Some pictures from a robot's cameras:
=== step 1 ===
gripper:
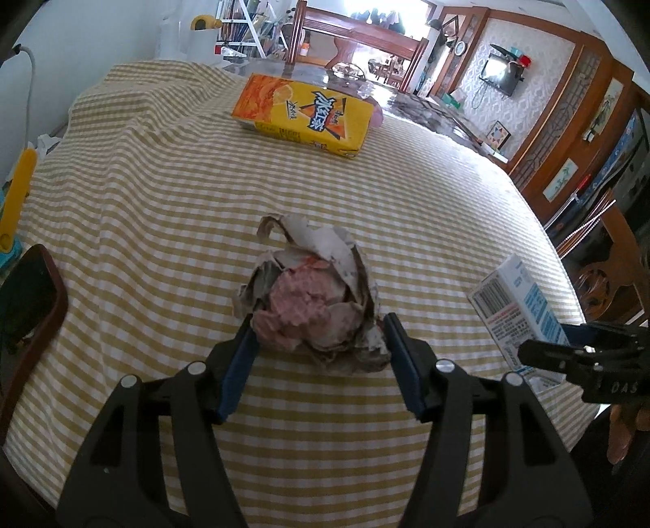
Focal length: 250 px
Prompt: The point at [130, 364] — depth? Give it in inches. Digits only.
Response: 3.4

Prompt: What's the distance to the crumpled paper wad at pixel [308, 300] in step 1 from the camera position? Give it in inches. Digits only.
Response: 3.4

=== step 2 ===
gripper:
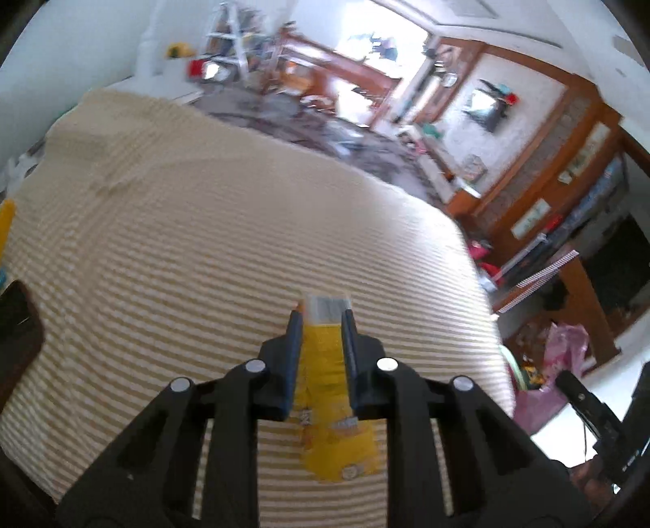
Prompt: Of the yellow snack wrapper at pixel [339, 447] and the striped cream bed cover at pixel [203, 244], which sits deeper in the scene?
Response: striped cream bed cover

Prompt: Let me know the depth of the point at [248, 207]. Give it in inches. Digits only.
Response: 11.3

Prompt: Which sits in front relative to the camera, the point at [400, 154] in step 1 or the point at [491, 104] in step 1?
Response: point at [400, 154] in step 1

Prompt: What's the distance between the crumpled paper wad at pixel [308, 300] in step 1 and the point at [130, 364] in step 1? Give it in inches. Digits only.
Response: 3.7

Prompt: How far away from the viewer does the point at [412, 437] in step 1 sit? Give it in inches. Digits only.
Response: 4.2

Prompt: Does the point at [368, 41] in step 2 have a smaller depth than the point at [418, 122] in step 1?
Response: No.

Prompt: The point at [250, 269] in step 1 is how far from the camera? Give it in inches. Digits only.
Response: 5.8

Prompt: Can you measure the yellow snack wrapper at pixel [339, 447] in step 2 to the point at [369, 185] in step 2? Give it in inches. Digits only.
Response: 16.6

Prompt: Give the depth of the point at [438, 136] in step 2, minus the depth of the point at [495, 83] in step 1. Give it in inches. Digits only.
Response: 46.9

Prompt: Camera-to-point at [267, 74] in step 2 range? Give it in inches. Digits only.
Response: 23.8

